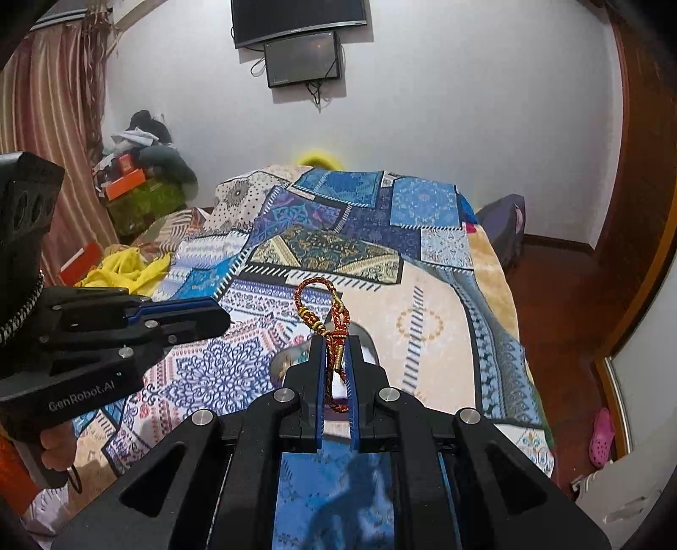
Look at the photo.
farther from camera (the tin located at (x=368, y=338) vs the spot at (x=256, y=151)) = spot at (x=256, y=151)
the spot at (x=401, y=115) vs the spot at (x=221, y=351) depth delta (centimetres) = 86.1
sensor-to-spot at (x=430, y=334) distance (centimetres) = 26.3
depth diff the spot at (x=350, y=330) - the spot at (x=180, y=336) (centimetres) = 13.9
Euclidean distance the spot at (x=256, y=151) to the tin located at (x=368, y=338) (centimetres) = 153.6
distance from camera to the spot at (x=256, y=410) (centimetres) = 7.0
